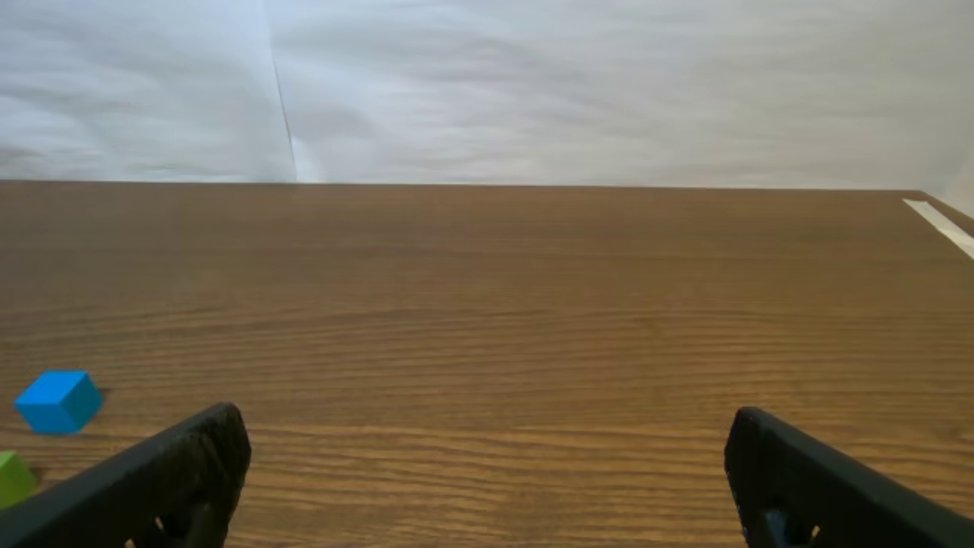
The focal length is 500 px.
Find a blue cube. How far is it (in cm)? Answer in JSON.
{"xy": [58, 404], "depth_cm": 29.3}
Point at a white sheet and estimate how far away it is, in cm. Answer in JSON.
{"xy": [140, 101], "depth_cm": 58.2}
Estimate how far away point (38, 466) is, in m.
0.286
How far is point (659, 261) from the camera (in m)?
0.489
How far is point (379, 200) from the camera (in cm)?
59.9
